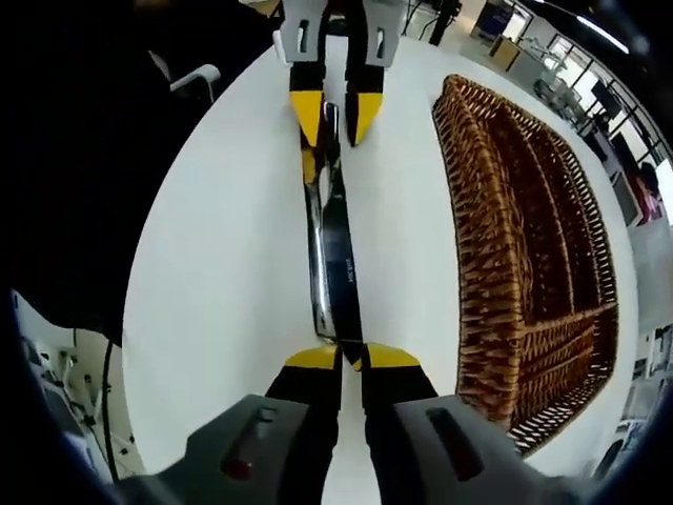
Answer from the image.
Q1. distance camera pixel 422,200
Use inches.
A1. 6.6 inches

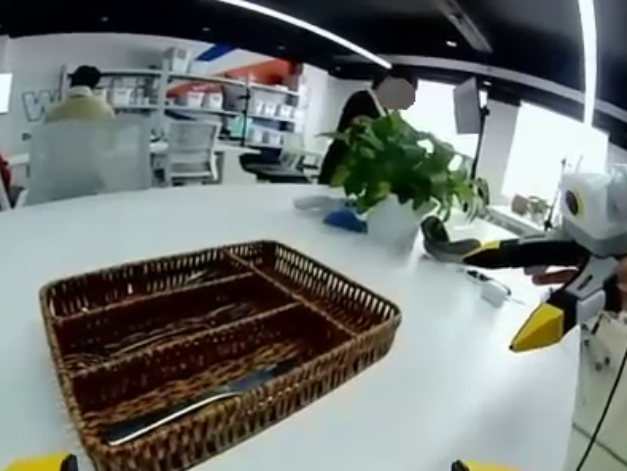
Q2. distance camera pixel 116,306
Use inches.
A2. 11.3 inches

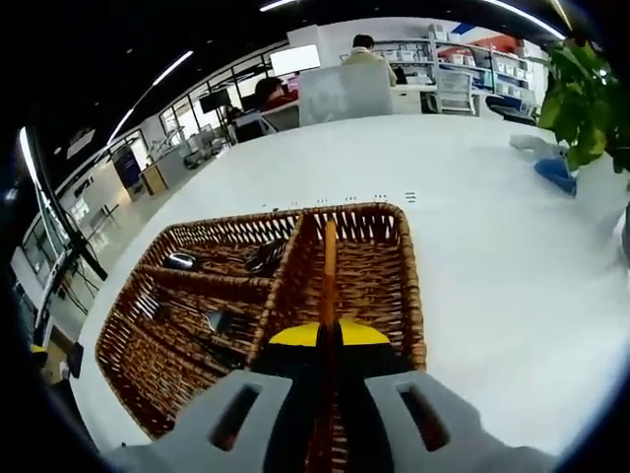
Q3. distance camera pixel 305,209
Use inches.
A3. 8.3 inches

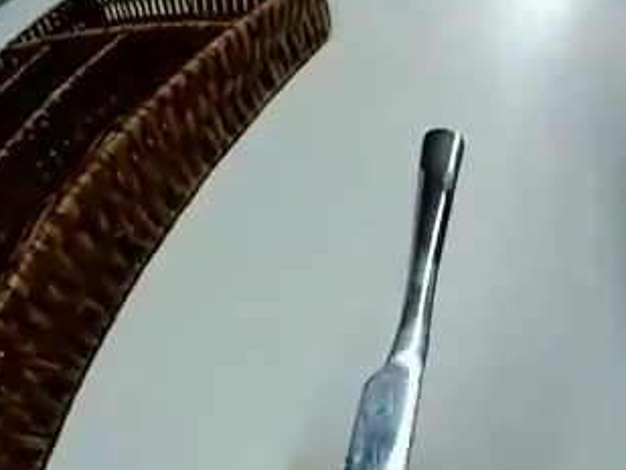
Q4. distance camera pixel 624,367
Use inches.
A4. 4.7 inches

